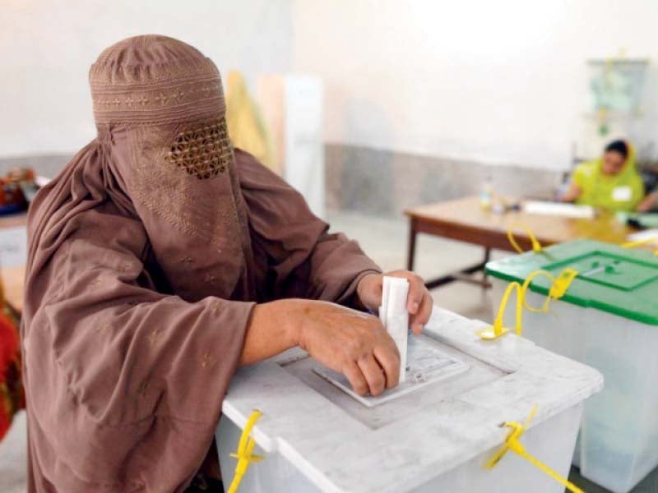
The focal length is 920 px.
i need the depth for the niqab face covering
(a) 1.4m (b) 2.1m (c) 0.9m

a

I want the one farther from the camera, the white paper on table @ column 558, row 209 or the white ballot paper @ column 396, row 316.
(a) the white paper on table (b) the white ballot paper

a

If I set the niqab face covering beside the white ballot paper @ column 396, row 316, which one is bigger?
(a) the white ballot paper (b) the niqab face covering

b

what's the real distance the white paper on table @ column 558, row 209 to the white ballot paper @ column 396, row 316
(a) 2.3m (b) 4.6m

a

